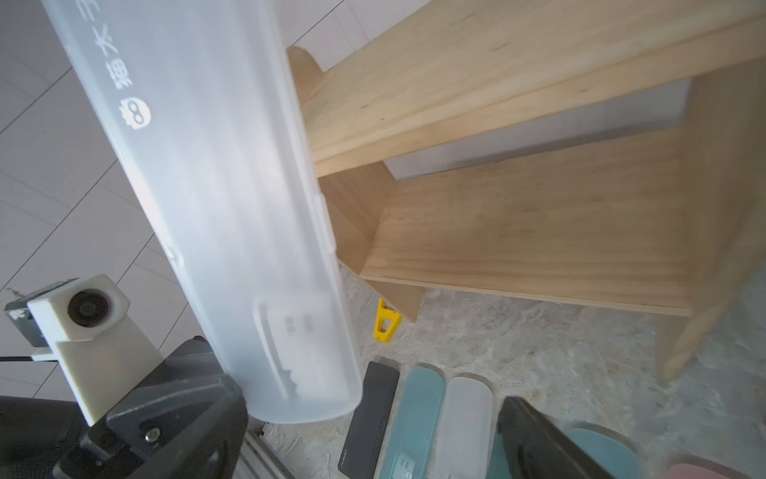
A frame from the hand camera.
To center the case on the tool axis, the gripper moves 6.3 centimetres to the left and 5.5 centimetres up.
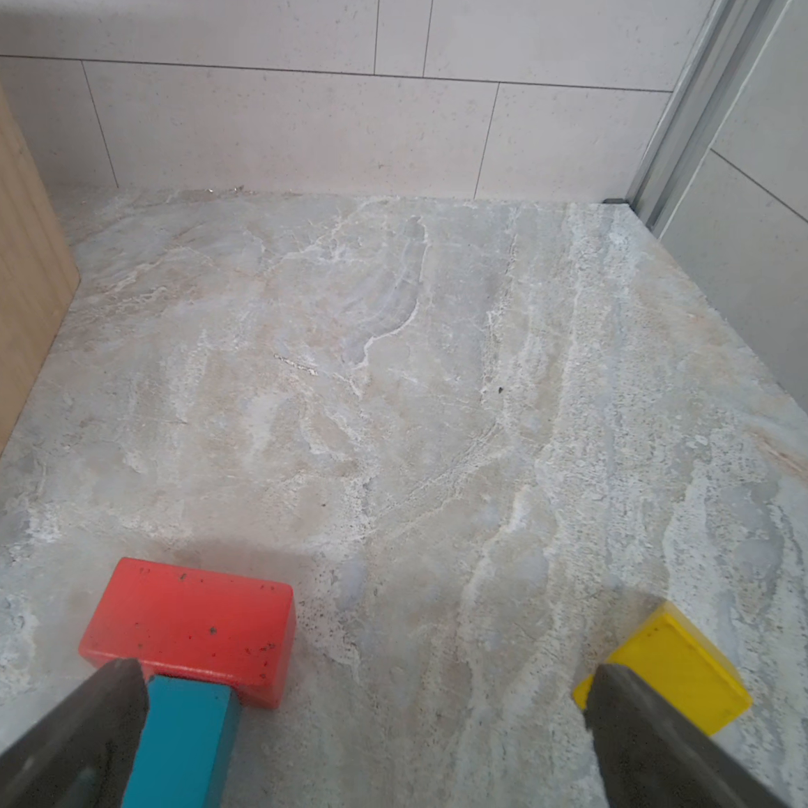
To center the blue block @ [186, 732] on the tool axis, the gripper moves 5.1 centimetres to the left and 4.6 centimetres down.
